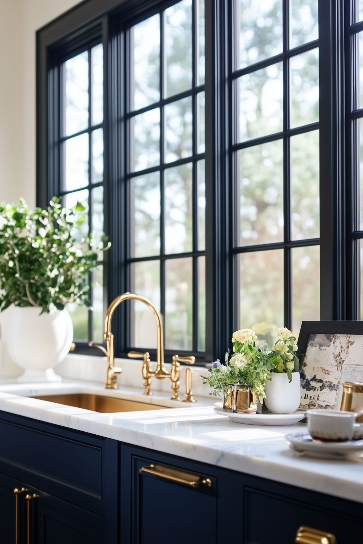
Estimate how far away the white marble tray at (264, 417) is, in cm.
170.9
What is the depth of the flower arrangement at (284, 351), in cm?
178.2
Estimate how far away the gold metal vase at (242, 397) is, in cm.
174.6
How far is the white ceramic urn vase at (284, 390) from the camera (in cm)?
176.2
